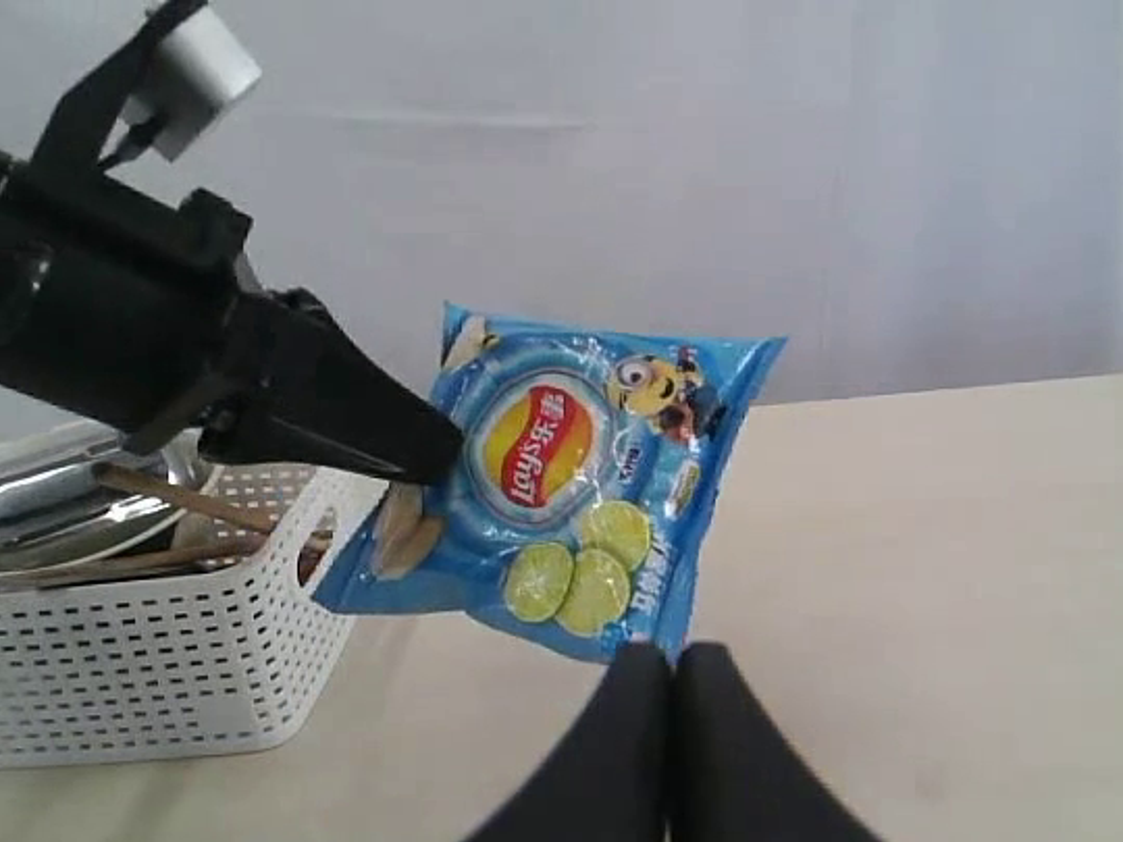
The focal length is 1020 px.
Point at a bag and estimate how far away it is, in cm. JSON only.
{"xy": [577, 489], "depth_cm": 29.2}
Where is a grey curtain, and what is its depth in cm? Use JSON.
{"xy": [816, 188], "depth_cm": 76.6}
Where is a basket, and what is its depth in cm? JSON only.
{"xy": [152, 626], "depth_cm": 39.4}
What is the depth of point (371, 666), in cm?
48.0
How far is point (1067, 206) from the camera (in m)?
0.779
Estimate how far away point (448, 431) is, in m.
0.306
